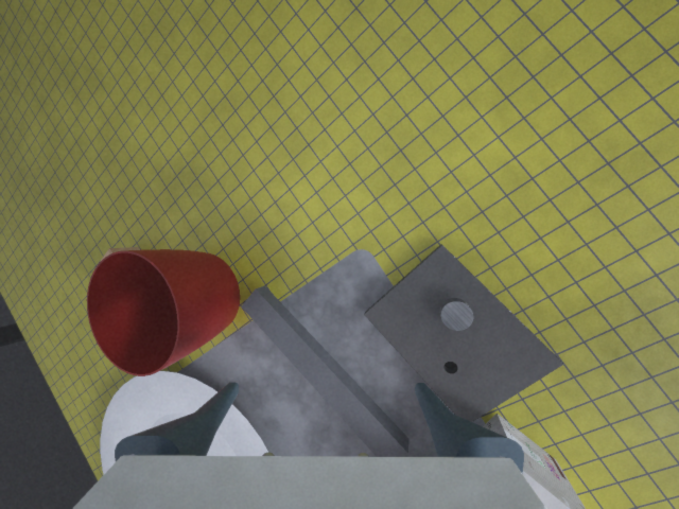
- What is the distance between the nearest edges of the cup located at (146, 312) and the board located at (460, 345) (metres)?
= 0.11
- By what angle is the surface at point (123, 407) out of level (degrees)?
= 10
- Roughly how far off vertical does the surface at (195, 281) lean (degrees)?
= 2
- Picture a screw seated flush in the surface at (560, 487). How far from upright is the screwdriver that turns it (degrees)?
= 90
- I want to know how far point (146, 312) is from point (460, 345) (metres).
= 0.26
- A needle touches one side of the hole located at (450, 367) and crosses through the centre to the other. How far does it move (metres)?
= 0.01
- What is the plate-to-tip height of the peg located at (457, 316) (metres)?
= 0.01
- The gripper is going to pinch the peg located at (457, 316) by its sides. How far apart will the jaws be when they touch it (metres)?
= 0.02
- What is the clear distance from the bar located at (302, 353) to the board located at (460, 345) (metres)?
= 0.04
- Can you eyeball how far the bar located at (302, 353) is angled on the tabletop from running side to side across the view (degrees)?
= 42
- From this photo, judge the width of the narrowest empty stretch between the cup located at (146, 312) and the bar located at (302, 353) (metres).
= 0.01
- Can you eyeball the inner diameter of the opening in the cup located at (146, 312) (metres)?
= 0.09
